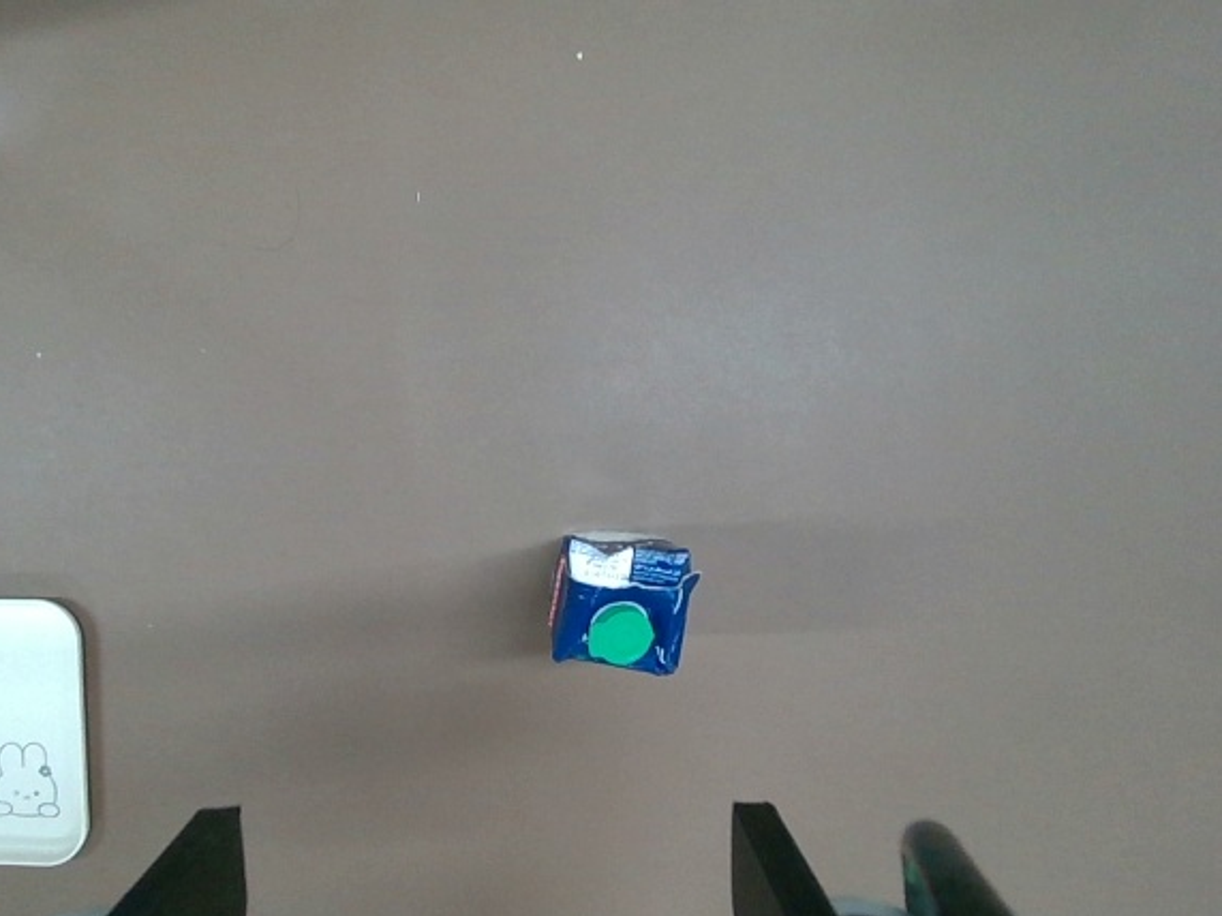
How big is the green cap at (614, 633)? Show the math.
True span ≈ 3.4 cm
Endpoints: (589, 633), (653, 633)
Span in the image = 653 − 589 = 64 px
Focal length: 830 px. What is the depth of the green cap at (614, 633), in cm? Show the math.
Distance from the camera = focal length × true span / span in the image = 830 × 3.4 / 64 = 44.1 cm
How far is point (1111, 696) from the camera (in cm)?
61.9
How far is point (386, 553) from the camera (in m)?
0.647
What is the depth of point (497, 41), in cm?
61.1
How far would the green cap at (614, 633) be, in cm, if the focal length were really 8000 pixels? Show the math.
Distance from the camera = focal length × true span / span in the image = 8000 × 3.4 / 64 = 425.0 cm
